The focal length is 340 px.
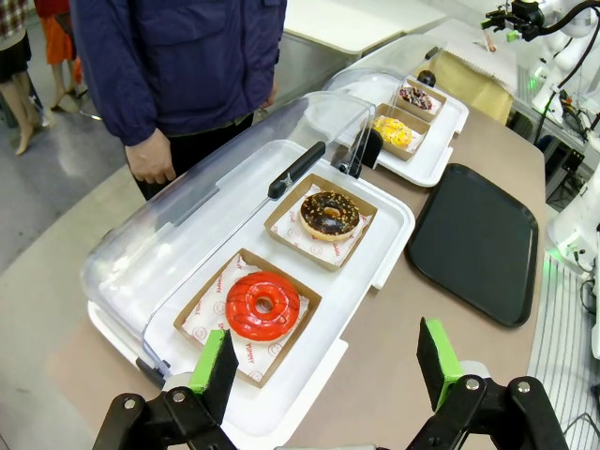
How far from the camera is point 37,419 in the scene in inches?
36.00

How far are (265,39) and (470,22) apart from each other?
2094 mm

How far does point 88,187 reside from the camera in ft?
5.446

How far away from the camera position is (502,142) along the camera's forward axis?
84.8 centimetres

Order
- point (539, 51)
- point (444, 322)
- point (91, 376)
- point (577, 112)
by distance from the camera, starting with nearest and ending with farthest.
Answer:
1. point (91, 376)
2. point (444, 322)
3. point (577, 112)
4. point (539, 51)

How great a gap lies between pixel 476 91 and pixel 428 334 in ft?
4.762

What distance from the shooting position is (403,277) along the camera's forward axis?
1.681 ft

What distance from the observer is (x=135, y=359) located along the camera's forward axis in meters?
0.351

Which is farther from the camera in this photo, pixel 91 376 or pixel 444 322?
pixel 444 322

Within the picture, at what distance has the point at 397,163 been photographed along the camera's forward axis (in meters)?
0.665

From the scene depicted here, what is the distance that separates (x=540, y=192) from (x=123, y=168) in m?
1.986

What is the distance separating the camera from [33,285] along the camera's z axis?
1.263m

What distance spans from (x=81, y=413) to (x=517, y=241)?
809 mm

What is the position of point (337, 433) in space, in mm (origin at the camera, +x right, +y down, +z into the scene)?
(45, 246, 359)

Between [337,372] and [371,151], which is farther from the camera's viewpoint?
[371,151]

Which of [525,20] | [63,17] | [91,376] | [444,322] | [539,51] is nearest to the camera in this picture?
[91,376]

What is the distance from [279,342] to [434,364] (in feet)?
1.080

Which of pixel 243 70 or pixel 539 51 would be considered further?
pixel 539 51

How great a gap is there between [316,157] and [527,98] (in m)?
1.428

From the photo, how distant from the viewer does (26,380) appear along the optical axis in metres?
0.997

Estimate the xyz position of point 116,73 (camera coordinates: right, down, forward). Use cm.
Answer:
(-27.9, -23.8, 42.7)

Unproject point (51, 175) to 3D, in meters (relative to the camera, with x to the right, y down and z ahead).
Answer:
(-1.521, -0.332, 1.670)

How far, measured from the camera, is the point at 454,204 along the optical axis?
0.635 m
